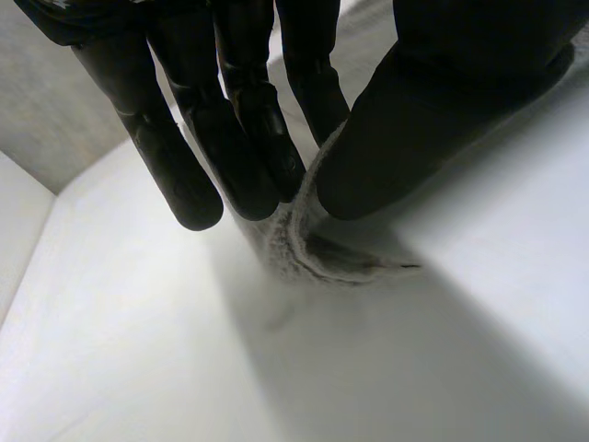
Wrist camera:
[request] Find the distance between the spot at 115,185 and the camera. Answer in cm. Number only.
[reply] 51.3
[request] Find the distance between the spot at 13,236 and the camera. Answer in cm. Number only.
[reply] 49.0
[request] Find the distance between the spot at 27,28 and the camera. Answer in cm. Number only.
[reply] 52.3
